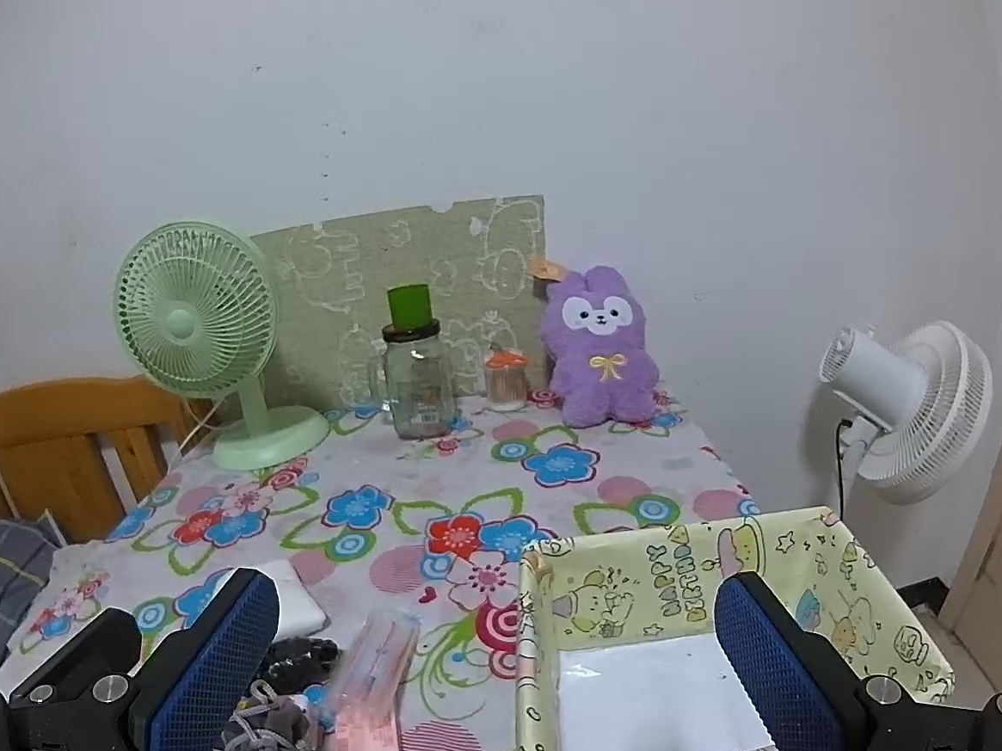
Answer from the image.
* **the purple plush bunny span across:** 121 millimeters
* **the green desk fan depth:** 505 millimeters
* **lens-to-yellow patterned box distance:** 298 millimeters
